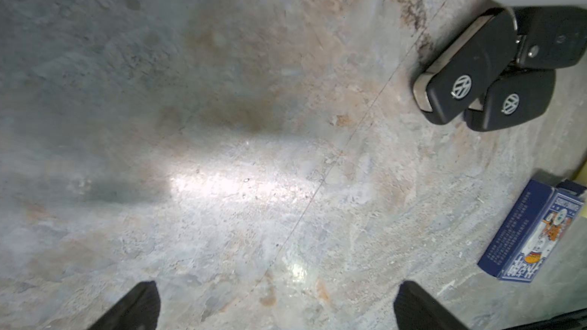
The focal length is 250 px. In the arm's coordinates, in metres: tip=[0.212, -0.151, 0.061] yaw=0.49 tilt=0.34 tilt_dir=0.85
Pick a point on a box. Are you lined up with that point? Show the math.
Box: pixel (546, 208)
Spot straight below the gripper: (245, 210)
Error right in the picture ≈ 0.252 m
Error up in the picture ≈ -0.037 m
Picture right, in the arm's axes = (cos(yaw), sin(yaw)) = (cos(0.49), sin(0.49)) = (0.882, 0.471)
Picture up, in the arm's axes = (-sin(yaw), cos(yaw)) = (-0.471, 0.882)
Move = error right * picture right + error up * picture up = 0.252 * (0.882, 0.471) + (-0.037) * (-0.471, 0.882) = (0.240, 0.086) m
New position = tip + move = (0.212, -0.151) + (0.240, 0.086) = (0.452, -0.065) m
Distance to move = sqrt(0.240^2 + 0.086^2) = 0.255 m
Lined up (within 0.02 m)? 0.255 >= 0.02, so no
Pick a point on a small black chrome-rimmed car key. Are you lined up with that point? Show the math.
Small black chrome-rimmed car key: pixel (458, 76)
Spot straight below the gripper: (245, 210)
Error right in the picture ≈ 0.117 m
Error up in the picture ≈ 0.067 m
Picture right, in the arm's axes = (cos(yaw), sin(yaw)) = (cos(0.49), sin(0.49)) = (0.882, 0.471)
Picture up, in the arm's axes = (-sin(yaw), cos(yaw)) = (-0.471, 0.882)
Move = error right * picture right + error up * picture up = 0.117 * (0.882, 0.471) + 0.067 * (-0.471, 0.882) = (0.072, 0.114) m
New position = tip + move = (0.212, -0.151) + (0.072, 0.114) = (0.284, -0.037) m
Distance to move = sqrt(0.072^2 + 0.114^2) = 0.135 m
Lined up (within 0.02 m)? 0.135 >= 0.02, so no
